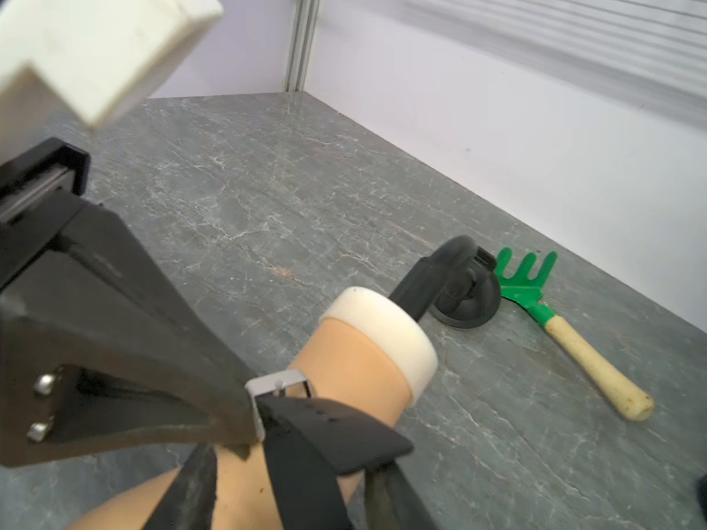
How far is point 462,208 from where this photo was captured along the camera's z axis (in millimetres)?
554

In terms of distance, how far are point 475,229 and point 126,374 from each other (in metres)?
0.478

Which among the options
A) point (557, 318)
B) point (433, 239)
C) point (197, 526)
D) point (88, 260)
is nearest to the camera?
point (197, 526)

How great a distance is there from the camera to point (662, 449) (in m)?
0.331

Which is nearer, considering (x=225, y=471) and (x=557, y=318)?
(x=225, y=471)

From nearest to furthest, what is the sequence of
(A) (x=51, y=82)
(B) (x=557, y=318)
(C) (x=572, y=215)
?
(A) (x=51, y=82) → (B) (x=557, y=318) → (C) (x=572, y=215)

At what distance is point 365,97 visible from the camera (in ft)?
2.293

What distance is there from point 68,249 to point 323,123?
2.040 ft

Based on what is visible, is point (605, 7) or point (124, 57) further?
point (605, 7)

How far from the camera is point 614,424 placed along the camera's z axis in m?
0.335

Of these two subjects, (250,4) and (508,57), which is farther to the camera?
(250,4)

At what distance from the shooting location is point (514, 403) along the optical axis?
0.321 meters

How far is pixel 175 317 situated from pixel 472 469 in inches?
9.03

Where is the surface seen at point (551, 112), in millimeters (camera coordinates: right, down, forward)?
(241, -180, 531)

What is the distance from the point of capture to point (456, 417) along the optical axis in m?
0.294

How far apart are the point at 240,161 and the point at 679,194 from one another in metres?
0.490

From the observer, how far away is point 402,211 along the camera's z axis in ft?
1.659

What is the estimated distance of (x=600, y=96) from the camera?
499 millimetres

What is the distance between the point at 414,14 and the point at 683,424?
1.853 feet

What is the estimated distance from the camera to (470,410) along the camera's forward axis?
0.992 ft

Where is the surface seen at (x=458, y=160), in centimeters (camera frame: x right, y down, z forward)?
(15.1, -14.8, 61.5)

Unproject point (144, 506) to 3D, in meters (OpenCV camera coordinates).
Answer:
(-0.059, 0.063, 0.104)

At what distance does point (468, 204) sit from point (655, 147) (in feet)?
0.639
